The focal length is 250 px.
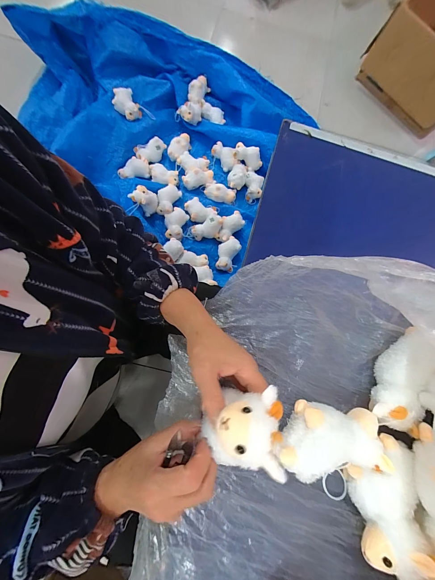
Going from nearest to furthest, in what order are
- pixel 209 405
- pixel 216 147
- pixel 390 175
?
pixel 209 405, pixel 390 175, pixel 216 147

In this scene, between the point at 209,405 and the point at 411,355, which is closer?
the point at 209,405

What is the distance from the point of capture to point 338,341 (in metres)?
0.35

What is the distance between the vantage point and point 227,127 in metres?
0.96

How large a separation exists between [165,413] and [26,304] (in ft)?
0.65

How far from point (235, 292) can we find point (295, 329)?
0.10m

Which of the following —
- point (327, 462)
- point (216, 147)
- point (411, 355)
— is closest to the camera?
point (327, 462)

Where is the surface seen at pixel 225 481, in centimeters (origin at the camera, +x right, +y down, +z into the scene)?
(0.9, 22.5, 29.2)

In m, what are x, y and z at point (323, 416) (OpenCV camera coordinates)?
(0.115, 0.137, 0.271)

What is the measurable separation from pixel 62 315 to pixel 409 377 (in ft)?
1.26

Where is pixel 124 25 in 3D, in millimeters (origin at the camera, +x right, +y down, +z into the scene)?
(-306, -868, 818)

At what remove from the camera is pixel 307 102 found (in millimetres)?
1249

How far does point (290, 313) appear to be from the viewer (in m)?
0.35

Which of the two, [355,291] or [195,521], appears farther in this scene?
[355,291]

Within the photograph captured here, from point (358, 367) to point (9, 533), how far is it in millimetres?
432

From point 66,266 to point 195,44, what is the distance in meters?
1.08

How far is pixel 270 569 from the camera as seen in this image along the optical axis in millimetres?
280

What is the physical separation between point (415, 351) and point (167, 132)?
104.1cm

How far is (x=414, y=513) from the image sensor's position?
10.19 inches

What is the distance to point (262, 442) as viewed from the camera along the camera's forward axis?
0.666 ft

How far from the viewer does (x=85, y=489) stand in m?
0.24

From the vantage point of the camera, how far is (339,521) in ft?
0.97
